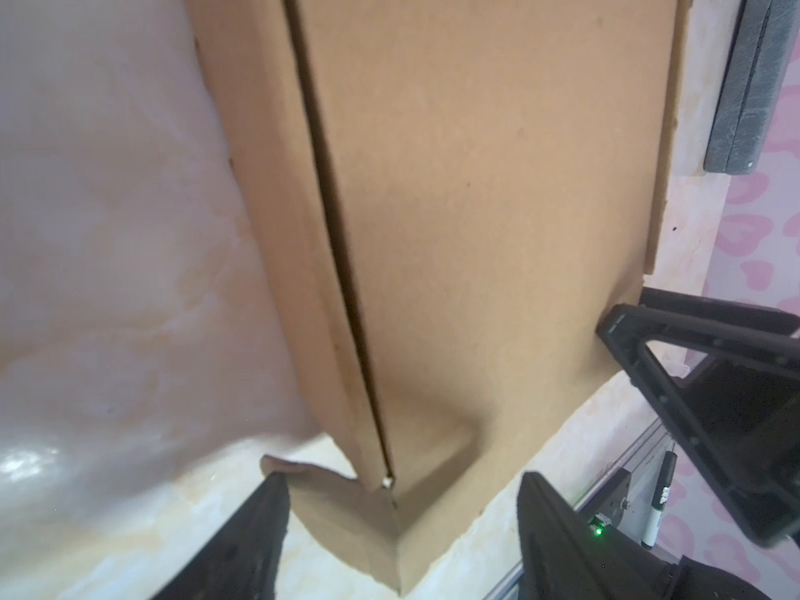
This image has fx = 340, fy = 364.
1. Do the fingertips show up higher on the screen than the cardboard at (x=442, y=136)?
no
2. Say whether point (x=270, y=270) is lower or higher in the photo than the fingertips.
higher
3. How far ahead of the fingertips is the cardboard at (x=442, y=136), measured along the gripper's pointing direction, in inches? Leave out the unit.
0.5
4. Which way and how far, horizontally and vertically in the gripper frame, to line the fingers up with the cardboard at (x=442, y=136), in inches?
right: 0.4, up: 3.3
